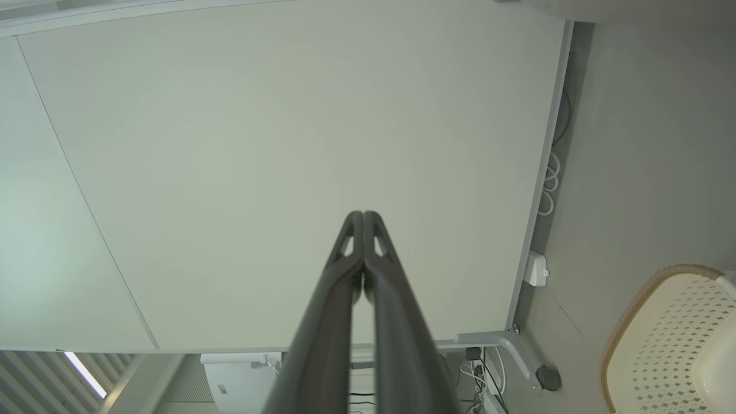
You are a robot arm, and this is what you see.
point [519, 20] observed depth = 54.7 cm
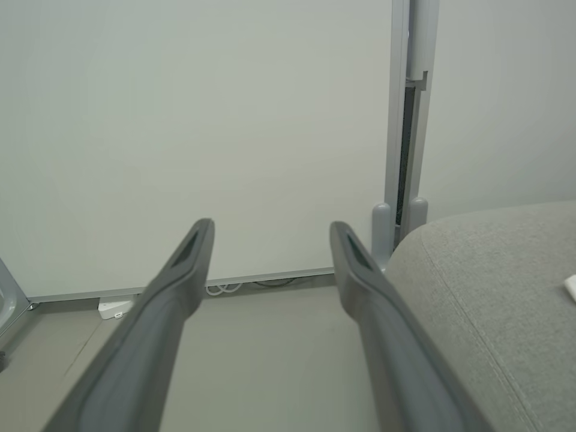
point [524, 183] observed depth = 65.5 cm
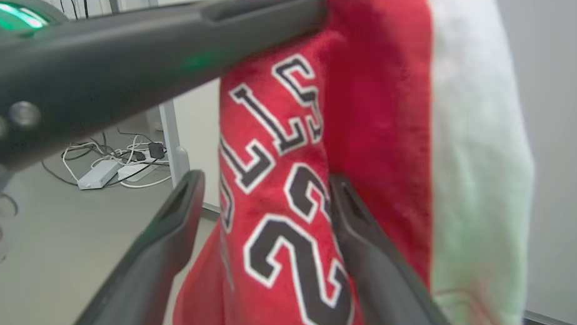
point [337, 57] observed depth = 7.8 cm
